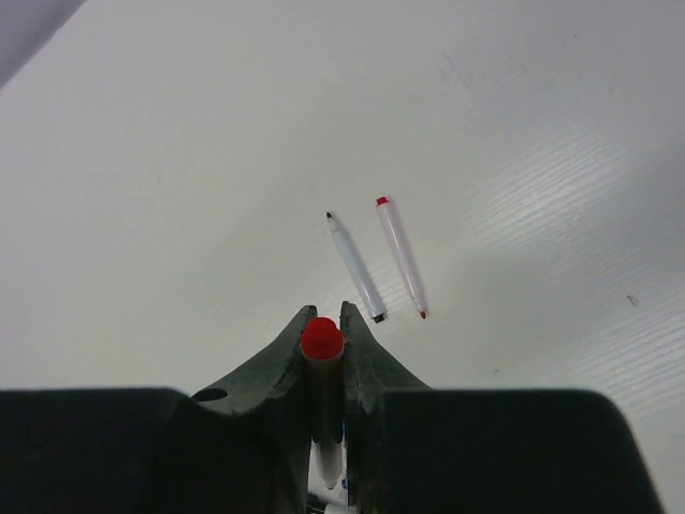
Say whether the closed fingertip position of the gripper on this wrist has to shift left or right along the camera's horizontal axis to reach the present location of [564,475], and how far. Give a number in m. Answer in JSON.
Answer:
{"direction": "right", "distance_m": 0.021}

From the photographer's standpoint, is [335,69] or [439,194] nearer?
[439,194]

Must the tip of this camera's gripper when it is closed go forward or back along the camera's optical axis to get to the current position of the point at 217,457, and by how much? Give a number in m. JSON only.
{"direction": "back", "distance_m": 0.111}

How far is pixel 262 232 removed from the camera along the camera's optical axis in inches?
13.03

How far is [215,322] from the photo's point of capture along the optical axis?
0.346m

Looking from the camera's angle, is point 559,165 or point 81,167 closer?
point 559,165

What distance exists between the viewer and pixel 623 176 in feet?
0.824

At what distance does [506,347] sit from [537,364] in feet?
0.069

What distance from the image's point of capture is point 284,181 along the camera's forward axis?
325 mm

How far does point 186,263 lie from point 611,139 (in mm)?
321

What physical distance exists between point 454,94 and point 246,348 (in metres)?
0.242

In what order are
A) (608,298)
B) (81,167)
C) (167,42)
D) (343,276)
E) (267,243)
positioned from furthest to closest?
(81,167), (167,42), (267,243), (343,276), (608,298)

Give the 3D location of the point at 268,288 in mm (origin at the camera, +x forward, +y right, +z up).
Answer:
(330, -59, -22)

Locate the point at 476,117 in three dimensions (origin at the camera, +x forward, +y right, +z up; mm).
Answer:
(279, 88, 94)

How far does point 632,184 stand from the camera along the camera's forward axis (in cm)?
25.0

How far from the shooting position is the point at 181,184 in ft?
1.170

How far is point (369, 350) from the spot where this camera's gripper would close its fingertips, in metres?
0.049

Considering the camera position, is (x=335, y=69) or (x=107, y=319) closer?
(x=335, y=69)

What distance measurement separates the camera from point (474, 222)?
10.99 inches

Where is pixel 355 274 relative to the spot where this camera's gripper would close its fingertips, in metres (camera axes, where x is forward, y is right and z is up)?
(0.152, 0.013, 0.009)

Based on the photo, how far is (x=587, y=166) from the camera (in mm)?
258

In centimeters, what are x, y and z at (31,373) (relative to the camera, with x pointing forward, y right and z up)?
(41.7, -31.2, -11.3)

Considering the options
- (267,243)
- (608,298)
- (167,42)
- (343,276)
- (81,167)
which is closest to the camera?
(608,298)

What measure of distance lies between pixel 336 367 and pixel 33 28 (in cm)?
49.1

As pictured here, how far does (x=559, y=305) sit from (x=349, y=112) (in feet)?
0.636

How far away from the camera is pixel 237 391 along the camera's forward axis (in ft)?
0.248

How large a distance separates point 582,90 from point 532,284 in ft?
0.406
